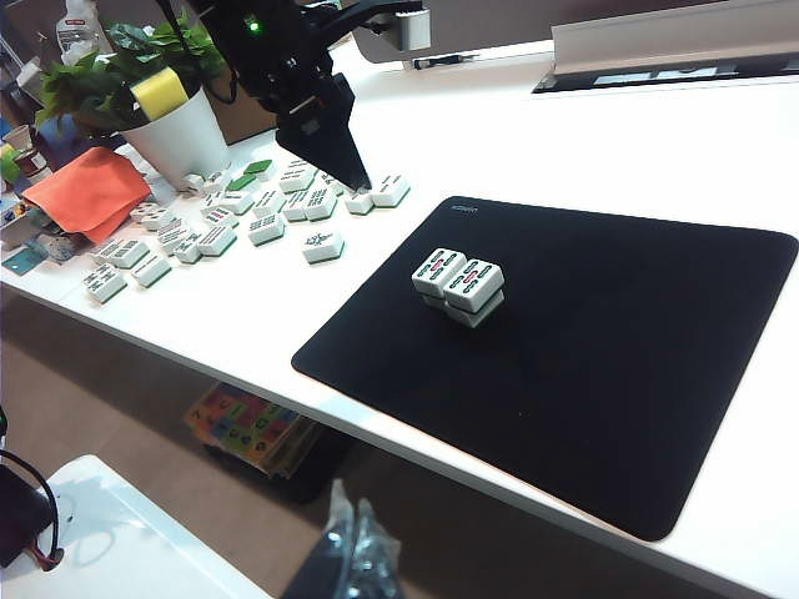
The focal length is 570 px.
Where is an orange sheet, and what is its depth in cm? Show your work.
Position in the image: (88, 192)
Opposite edges: (56, 223), (124, 156)
Span in pixels = sqrt((124 - 56)^2 + (223 - 156)^2) = 95 px
True span ≈ 15.8 cm
Distance = focal length * true span / span in pixels = 570 * 15.8 / 95 = 94.8 cm
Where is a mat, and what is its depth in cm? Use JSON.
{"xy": [587, 374], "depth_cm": 42.6}
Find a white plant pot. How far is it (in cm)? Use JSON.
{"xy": [190, 136], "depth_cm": 92.0}
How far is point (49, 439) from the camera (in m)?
1.860
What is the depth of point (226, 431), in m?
1.330
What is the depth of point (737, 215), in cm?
49.7
